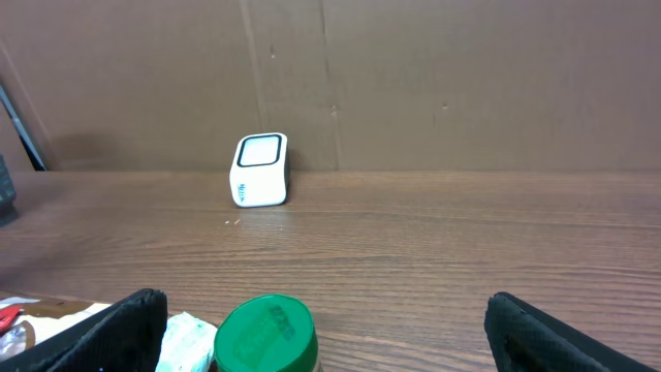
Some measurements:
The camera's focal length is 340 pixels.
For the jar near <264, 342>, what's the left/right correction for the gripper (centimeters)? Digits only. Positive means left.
4.0
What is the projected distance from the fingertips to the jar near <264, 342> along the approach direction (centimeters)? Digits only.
7.9
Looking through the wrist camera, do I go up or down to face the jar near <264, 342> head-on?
down
